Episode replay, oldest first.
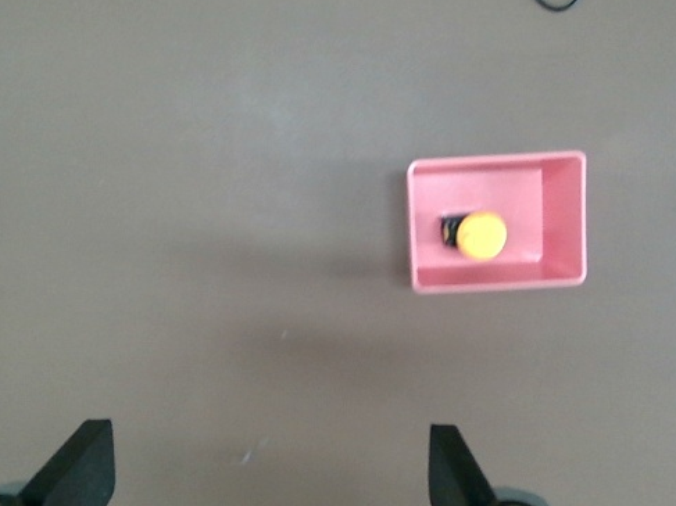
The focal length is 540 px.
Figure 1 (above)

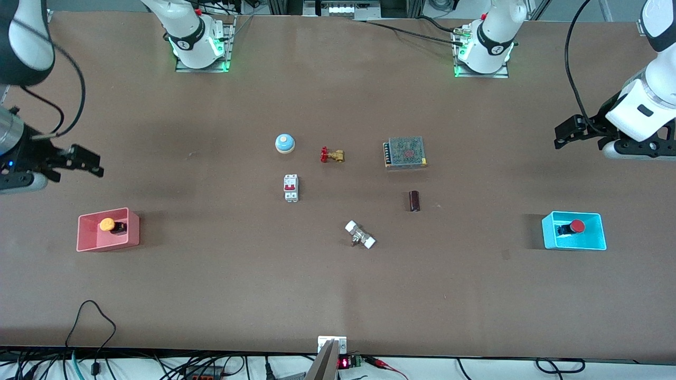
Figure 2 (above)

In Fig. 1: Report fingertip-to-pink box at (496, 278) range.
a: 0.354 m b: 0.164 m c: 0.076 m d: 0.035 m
a
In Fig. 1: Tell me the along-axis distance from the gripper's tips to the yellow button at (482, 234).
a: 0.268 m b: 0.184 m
a
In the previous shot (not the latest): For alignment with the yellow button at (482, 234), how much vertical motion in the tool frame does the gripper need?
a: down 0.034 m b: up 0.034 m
b
